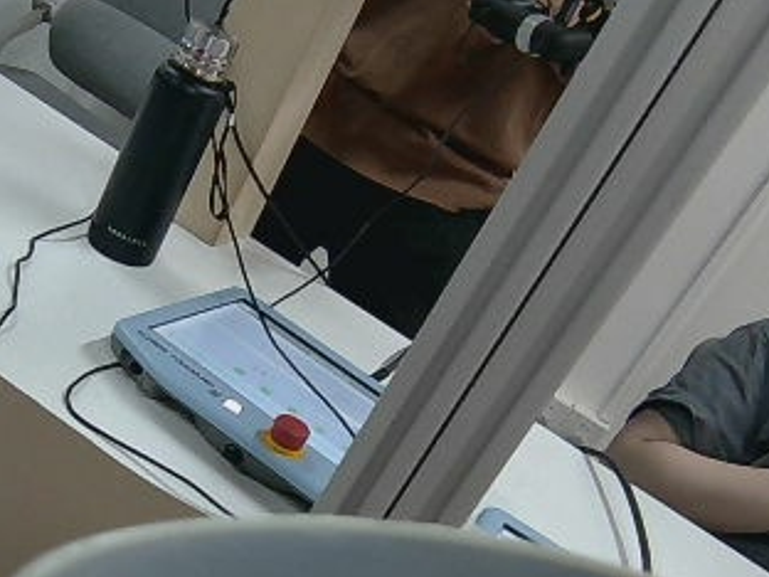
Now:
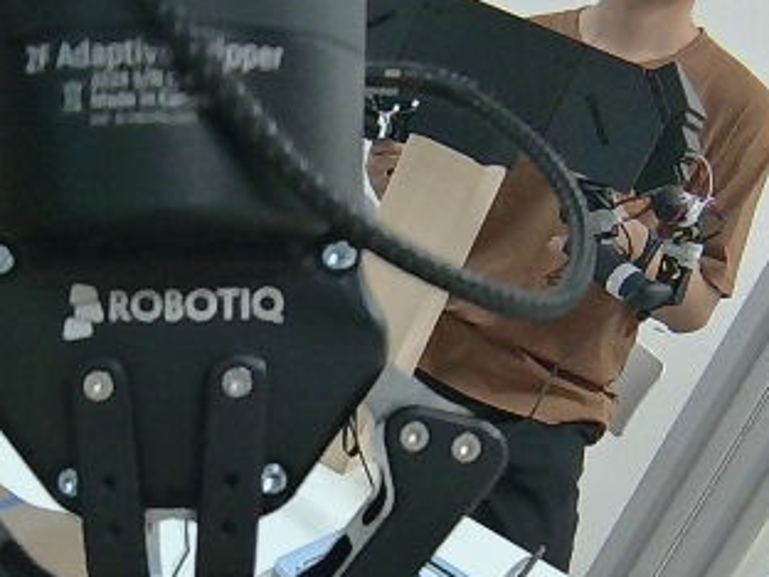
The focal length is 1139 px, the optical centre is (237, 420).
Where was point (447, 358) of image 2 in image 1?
[344, 133]
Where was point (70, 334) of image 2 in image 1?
out of view
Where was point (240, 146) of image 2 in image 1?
out of view
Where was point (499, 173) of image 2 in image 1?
out of view
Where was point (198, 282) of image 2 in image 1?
out of view
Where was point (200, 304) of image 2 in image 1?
out of view
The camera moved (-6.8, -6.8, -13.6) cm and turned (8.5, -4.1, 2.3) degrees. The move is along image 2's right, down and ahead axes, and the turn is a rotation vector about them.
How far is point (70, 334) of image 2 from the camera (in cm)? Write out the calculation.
In image 1: out of view, so can't triangulate
Depth by eye ≈ 21.2 cm
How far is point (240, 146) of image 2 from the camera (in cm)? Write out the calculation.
In image 1: out of view, so can't triangulate
Depth by eye ≈ 19.0 cm
